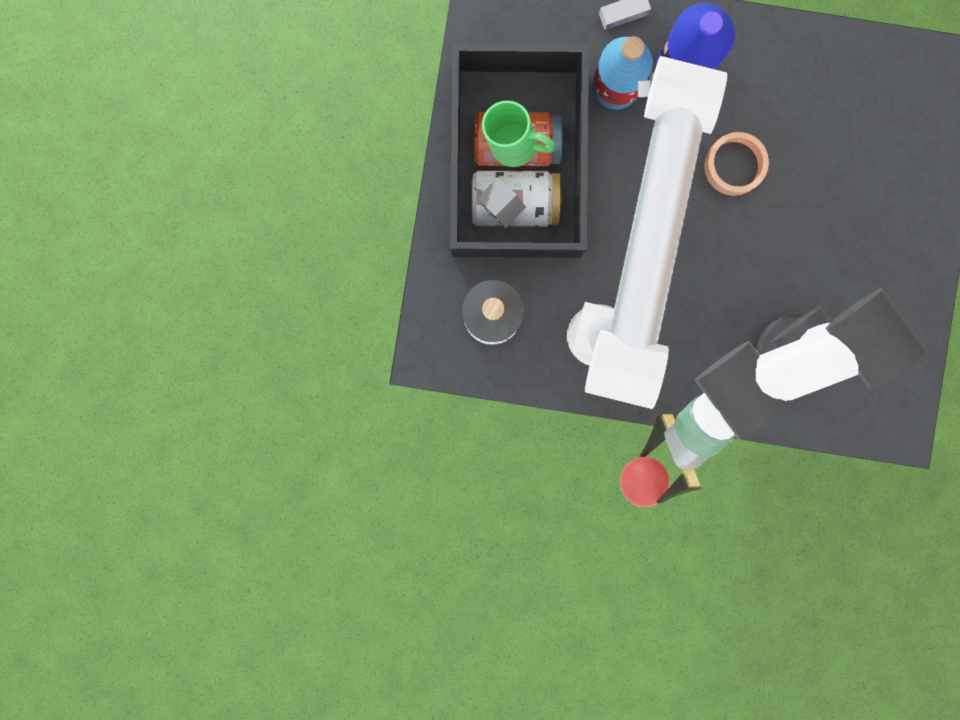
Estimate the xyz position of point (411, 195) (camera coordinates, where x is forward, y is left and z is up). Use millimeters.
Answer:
(3288, 136, 327)

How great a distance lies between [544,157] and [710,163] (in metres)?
0.257

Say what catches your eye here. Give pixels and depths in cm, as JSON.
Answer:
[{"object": "bottle", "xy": [700, 36], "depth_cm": 231.7}, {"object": "jar", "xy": [530, 192], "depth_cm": 251.0}]

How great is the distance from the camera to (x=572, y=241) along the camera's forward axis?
8.508 ft

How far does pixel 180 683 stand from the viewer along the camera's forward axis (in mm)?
3281

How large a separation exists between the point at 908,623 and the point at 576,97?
1360mm

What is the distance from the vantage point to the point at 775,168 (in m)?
2.596

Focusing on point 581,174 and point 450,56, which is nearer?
point 581,174

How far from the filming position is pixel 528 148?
245.5 cm

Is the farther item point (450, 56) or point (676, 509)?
point (676, 509)

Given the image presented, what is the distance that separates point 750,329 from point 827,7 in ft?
3.246

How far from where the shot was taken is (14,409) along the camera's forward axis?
328.7cm

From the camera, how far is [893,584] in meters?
3.278

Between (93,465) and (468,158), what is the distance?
114.6 centimetres

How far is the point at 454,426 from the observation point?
3284 mm

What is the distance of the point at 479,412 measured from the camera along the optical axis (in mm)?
3284

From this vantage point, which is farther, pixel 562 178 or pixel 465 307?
pixel 562 178

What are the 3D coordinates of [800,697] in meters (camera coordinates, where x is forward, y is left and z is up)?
(3.277, -0.634, -0.668)
